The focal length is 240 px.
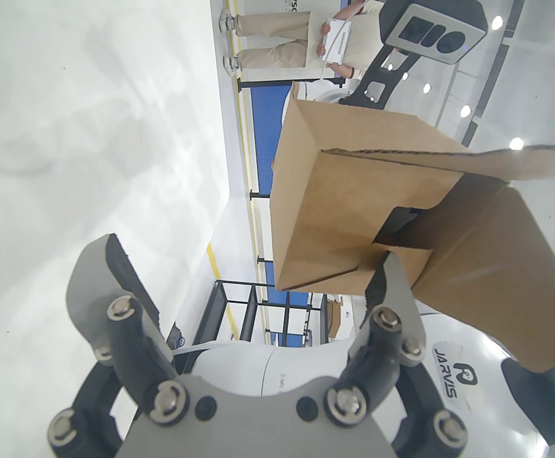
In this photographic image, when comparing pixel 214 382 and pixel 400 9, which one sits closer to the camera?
pixel 400 9

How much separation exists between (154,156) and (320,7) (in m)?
2.787

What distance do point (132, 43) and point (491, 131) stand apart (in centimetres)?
488.9

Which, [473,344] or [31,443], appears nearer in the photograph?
[31,443]

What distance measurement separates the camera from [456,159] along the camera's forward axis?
8.9cm

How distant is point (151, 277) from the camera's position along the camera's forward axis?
335 millimetres

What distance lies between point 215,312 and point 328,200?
2271mm

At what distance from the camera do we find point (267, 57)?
2.232 m

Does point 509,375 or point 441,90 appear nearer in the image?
point 509,375

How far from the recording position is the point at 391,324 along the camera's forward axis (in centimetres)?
8.2

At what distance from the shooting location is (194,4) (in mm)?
396

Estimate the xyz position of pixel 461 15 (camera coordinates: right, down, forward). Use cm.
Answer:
(11.9, -13.8, 15.2)

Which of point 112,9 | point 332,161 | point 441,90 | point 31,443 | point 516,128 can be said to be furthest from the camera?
point 441,90

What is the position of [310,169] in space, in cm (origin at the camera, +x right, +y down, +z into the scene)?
(1.2, -2.1, 8.7)

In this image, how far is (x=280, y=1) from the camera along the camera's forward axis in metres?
2.216

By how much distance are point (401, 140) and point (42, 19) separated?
0.264 metres

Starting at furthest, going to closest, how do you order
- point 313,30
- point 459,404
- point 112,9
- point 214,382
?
point 313,30
point 214,382
point 459,404
point 112,9

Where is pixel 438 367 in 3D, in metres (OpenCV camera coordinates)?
(0.243, 0.209, 0.351)

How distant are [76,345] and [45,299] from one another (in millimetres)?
63

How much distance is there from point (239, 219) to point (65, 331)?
9.585ft

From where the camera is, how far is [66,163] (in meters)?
0.190

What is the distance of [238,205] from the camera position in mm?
3076

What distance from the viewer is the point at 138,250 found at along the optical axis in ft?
0.987
